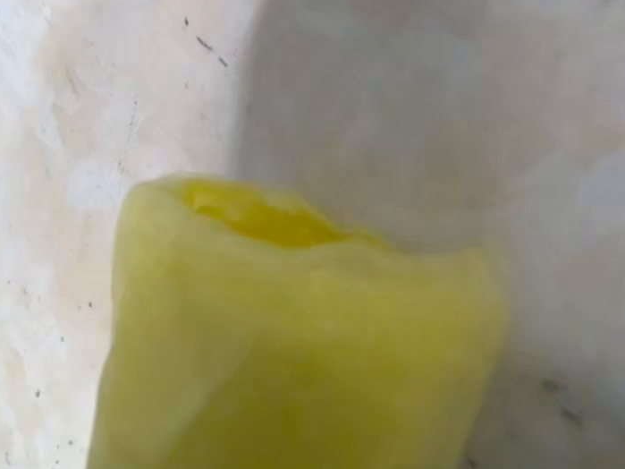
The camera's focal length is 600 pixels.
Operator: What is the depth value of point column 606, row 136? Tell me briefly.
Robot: It's about 0.094 meters away.
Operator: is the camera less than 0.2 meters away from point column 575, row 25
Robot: yes
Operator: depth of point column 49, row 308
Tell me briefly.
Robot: About 0.172 meters.
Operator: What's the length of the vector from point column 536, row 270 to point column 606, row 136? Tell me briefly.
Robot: Roughly 0.021 meters.
